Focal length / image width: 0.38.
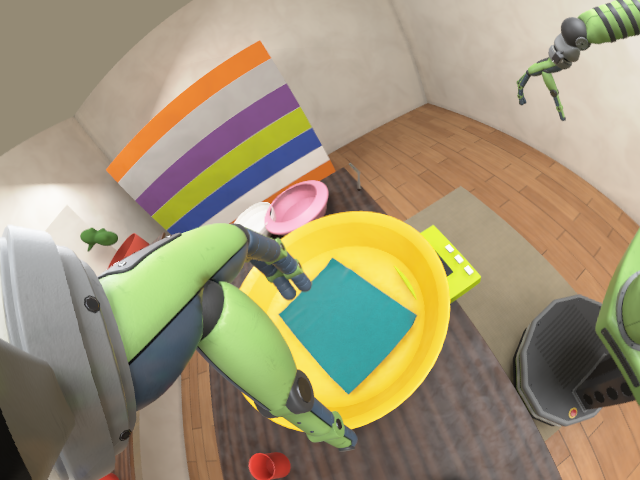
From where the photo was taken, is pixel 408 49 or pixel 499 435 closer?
pixel 499 435

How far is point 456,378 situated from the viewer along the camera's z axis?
0.493 meters

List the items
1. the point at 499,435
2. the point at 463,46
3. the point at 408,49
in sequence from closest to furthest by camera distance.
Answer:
the point at 499,435 < the point at 463,46 < the point at 408,49

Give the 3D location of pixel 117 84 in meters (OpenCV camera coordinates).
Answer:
(-2.299, -1.765, 1.699)

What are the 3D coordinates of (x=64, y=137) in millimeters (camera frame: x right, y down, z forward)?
(-2819, -1131, 1463)

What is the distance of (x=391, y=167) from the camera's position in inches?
92.85

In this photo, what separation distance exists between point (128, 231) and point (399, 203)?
281.6 centimetres

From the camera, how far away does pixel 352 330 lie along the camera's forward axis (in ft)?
2.320

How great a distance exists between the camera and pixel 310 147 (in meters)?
2.290

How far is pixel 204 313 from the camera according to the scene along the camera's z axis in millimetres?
69

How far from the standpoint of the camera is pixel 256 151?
85.05 inches

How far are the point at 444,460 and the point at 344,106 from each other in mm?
3249

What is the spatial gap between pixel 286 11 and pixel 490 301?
3.224 meters

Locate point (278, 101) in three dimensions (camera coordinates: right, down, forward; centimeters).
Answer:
(-36.8, -123.0, 192.0)

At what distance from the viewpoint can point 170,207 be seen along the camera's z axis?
7.259 feet

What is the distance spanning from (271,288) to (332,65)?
270.5 centimetres

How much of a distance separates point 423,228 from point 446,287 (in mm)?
1316

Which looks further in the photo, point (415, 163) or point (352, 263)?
point (415, 163)

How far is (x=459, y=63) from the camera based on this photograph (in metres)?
1.855

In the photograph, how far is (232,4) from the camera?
1616 mm

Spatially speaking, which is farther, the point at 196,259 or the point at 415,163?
the point at 415,163

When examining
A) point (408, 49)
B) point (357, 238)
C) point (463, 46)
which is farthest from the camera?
point (408, 49)

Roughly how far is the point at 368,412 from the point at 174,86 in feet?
10.236
